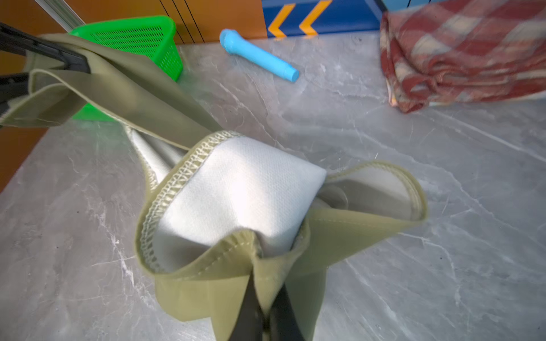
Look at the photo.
Report the depth value at pixel (x=425, y=155).
[a] 137 millimetres
[b] 654 millimetres
[c] 300 millimetres
[d] 1428 millimetres

c

Report the depth value at pixel (x=324, y=29).
[a] 2284 millimetres
[b] 1363 millimetres
[c] 485 millimetres
[d] 813 millimetres

c

Report the depth value at pixel (x=218, y=38).
[a] 1223 millimetres
[b] 121 millimetres
[c] 262 millimetres
[d] 566 millimetres

d

Report the depth value at pixel (x=420, y=23).
[a] 660 millimetres
[b] 1334 millimetres
[c] 327 millimetres

c

Report the depth value at pixel (x=109, y=58).
[a] 285 millimetres
[b] 174 millimetres

b

Report the depth value at pixel (x=103, y=309).
[a] 303 millimetres
[b] 126 millimetres
[c] 195 millimetres
[d] 469 millimetres

a

What is the Euclidean distance between pixel (x=420, y=23) and pixel (x=109, y=58)?
[a] 454 millimetres
[b] 255 millimetres

a

